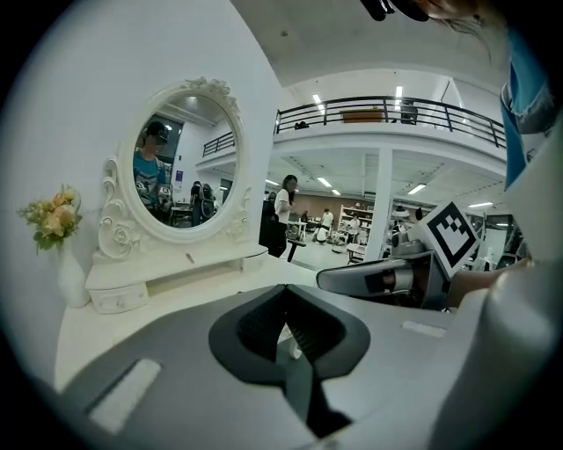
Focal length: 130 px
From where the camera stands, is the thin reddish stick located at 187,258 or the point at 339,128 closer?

The thin reddish stick located at 187,258.

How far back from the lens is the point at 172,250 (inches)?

16.5 in.

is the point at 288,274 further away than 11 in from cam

Yep.

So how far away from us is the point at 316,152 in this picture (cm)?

268.4 cm.

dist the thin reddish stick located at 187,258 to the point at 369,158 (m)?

3.377 m.

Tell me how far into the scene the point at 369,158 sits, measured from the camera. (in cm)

244.0 cm.

